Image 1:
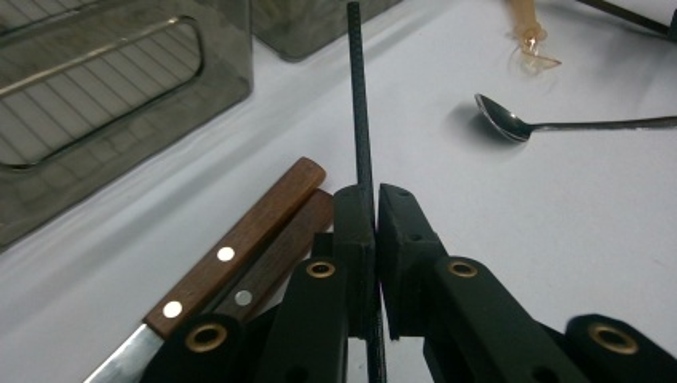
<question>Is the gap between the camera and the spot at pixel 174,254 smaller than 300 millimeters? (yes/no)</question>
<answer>Yes.</answer>
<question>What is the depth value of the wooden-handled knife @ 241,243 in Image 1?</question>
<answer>148 millimeters.</answer>
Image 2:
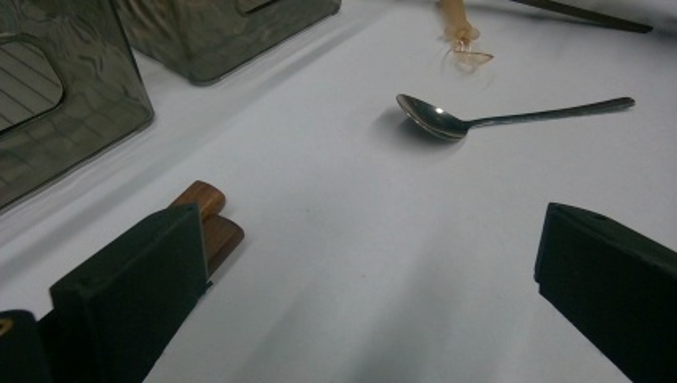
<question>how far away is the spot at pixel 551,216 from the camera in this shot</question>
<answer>80 millimeters.</answer>
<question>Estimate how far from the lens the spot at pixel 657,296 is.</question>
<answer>60 millimeters.</answer>
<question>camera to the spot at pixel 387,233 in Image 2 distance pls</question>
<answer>159 millimeters.</answer>
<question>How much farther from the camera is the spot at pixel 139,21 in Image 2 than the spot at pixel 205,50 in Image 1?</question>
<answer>45 millimeters.</answer>
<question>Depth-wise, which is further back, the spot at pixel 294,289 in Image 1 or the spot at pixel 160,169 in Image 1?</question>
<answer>The spot at pixel 160,169 in Image 1.</answer>
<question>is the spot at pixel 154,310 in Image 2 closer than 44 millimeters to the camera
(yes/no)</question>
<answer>No.</answer>
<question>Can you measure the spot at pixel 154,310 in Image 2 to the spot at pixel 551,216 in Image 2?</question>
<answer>87 millimeters.</answer>
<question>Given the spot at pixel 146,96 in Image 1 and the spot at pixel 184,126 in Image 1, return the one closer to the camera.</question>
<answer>The spot at pixel 146,96 in Image 1.</answer>
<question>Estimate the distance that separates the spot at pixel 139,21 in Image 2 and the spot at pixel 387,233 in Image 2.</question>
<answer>185 millimeters.</answer>
